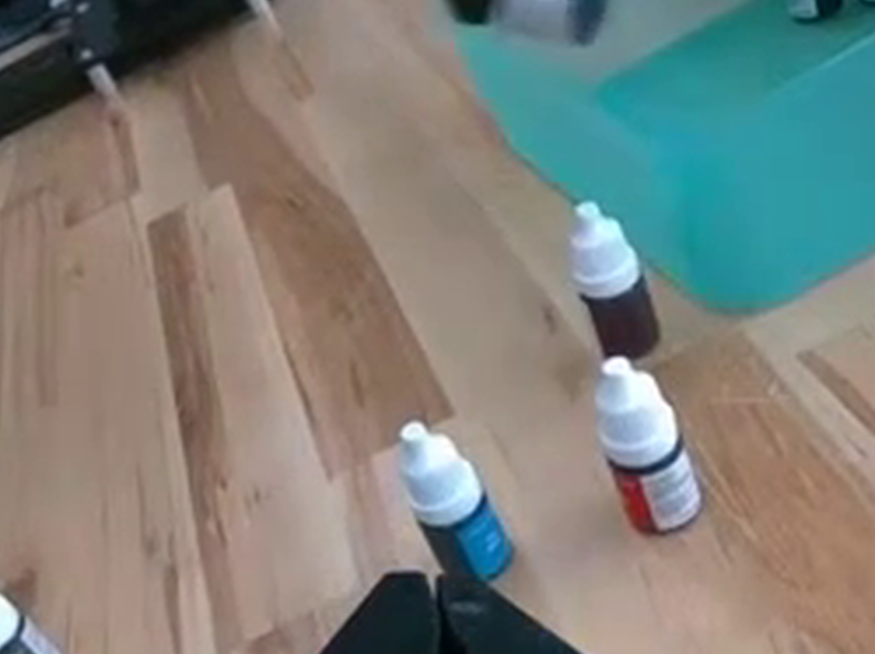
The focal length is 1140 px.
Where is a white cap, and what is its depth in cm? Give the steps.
Pixel: (638, 421)
Endpoints: (631, 366), (643, 467)
Apparent size = sqrt((643 - 631)**2 + (467 - 366)**2) = 102 px
Actual size ~ 2.4 cm
Distance from the camera = focal length * actual size / apparent size = 1140 * 2.4 / 102 = 26.8 cm
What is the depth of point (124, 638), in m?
0.33
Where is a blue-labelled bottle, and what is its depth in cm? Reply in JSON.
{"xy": [449, 505], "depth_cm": 27.4}
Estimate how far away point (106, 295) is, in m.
0.50
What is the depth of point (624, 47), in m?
0.45
